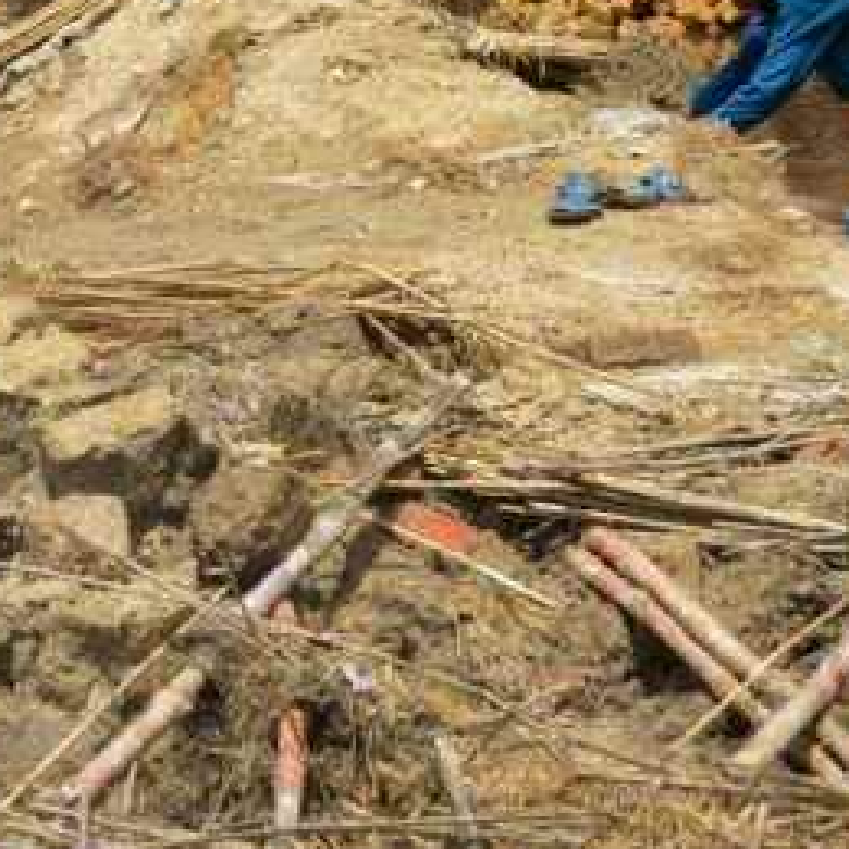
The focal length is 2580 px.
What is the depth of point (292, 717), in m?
4.098
